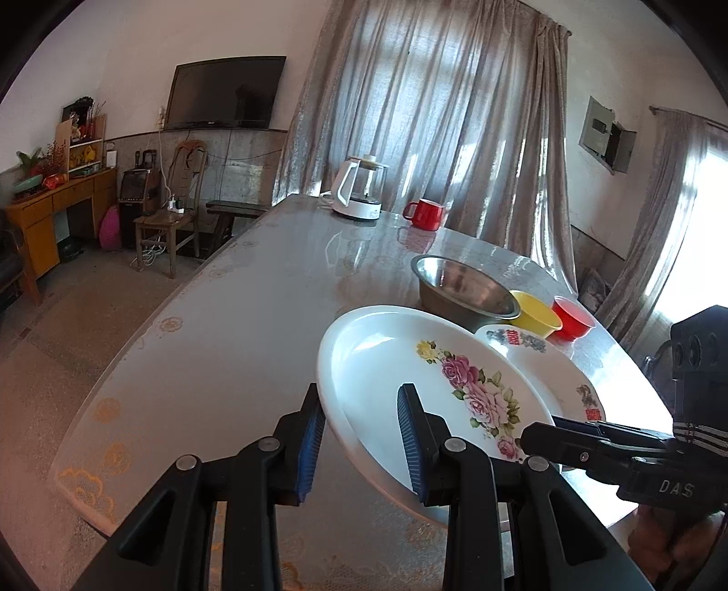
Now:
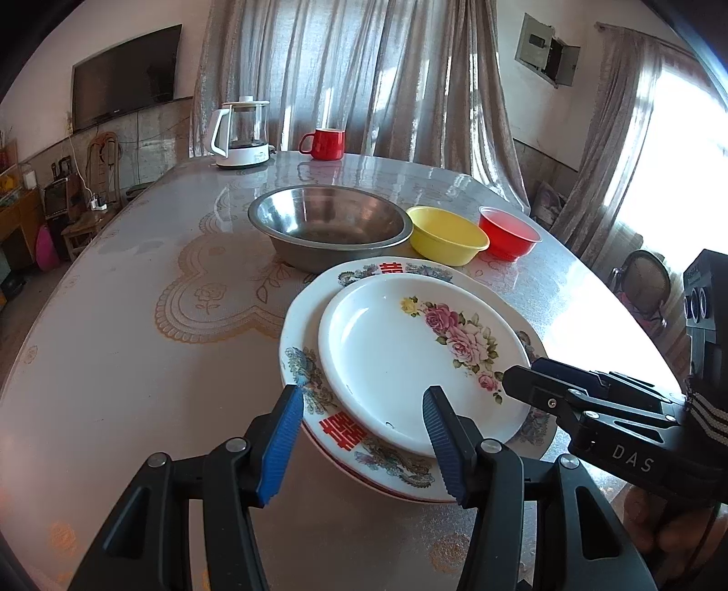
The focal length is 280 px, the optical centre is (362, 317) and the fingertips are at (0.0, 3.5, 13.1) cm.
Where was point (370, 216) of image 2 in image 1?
[487, 294]
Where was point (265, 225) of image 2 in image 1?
[427, 282]
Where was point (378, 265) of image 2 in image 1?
[505, 331]
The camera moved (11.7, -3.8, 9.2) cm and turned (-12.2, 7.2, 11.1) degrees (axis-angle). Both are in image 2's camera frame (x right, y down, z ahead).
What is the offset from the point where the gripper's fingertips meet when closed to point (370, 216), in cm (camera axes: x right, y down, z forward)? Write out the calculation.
In image 1: (487, 294)
Lens distortion: too large to triangulate
Estimated depth ≈ 32.5 cm
Right of the camera ≈ 1.0 cm
Down from the camera ≈ -12.3 cm
Offset = (right, down, depth) − fingertips = (1.0, -12.3, 32.5) − (0.0, 3.5, 13.1) = (1.0, -15.8, 19.4) cm
Would the fingertips close on that exact spot? no
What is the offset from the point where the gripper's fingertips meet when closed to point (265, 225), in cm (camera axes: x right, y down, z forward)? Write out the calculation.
In image 1: (427, 282)
Lens distortion: too large to triangulate
Estimated depth ≈ 23.3 cm
Right of the camera ≈ -8.8 cm
Down from the camera ≈ -8.3 cm
Offset = (right, down, depth) − fingertips = (-8.8, -8.3, 23.3) − (0.0, 3.5, 13.1) = (-8.8, -11.8, 10.2) cm
Would the fingertips close on that exact spot? no
